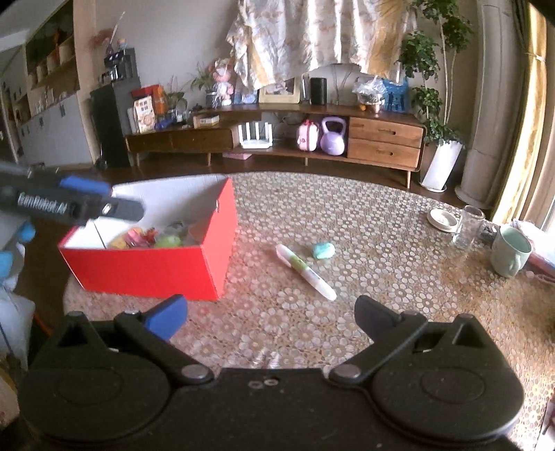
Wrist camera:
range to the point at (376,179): 1.74m
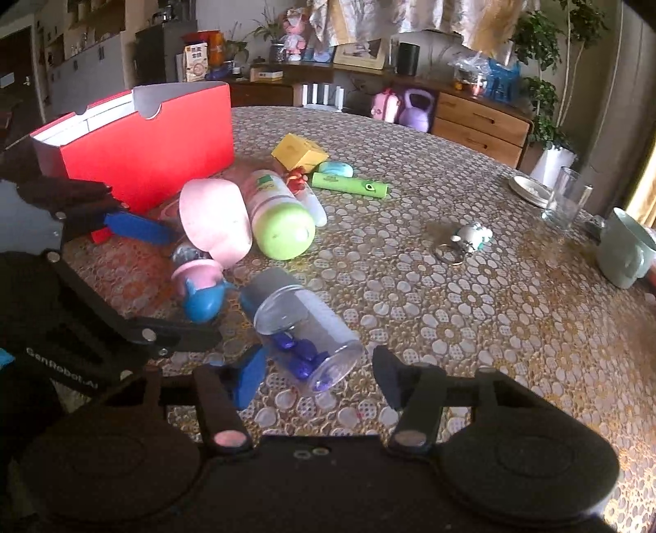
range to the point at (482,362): 0.18m
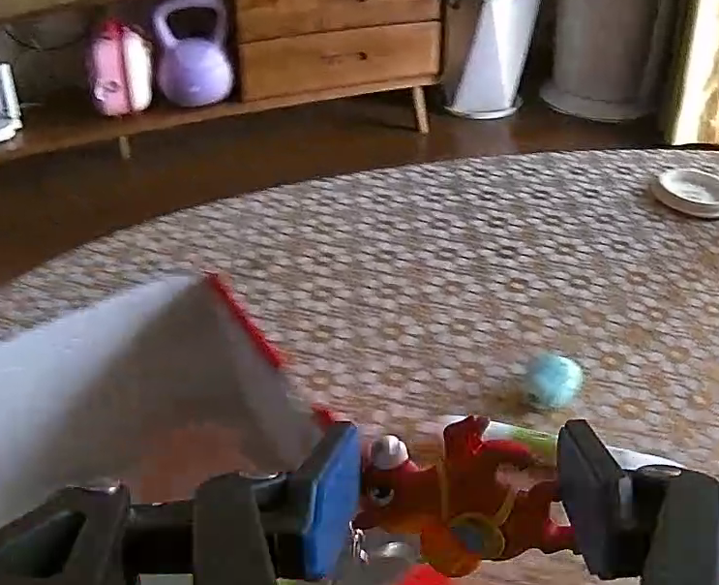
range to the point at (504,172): 0.69m
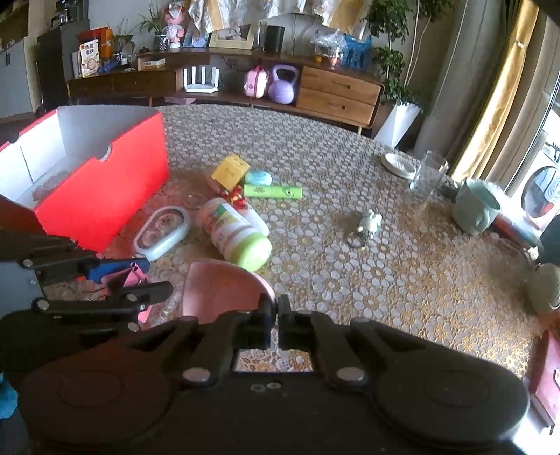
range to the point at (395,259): 0.32m
